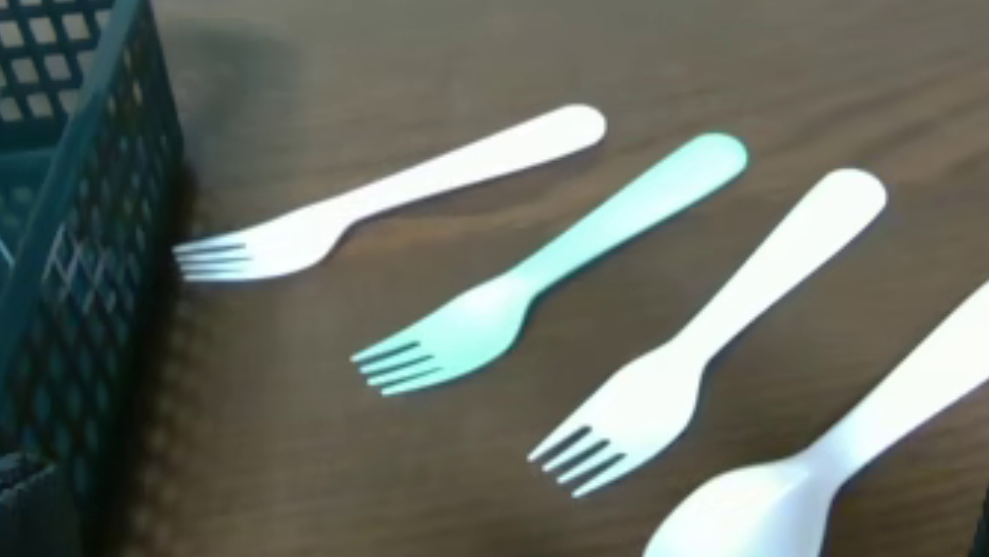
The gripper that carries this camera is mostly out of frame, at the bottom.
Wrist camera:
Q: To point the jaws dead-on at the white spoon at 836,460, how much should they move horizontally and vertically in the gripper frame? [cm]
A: Go 8.4 centimetres right and 9.9 centimetres down.
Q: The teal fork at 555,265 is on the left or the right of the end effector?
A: From what I can see, right.
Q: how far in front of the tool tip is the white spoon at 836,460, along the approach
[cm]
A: Close to 13.0 centimetres.
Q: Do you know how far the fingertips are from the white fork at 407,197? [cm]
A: 25.3 centimetres, roughly.
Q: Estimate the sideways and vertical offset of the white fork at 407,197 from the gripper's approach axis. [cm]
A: You'd move 4.0 centimetres left and 7.3 centimetres down.
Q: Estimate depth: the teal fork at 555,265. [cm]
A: Close to 31.4 centimetres.
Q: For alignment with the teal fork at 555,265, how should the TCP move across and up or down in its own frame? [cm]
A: Shift 1.2 centimetres right and 8.1 centimetres down.
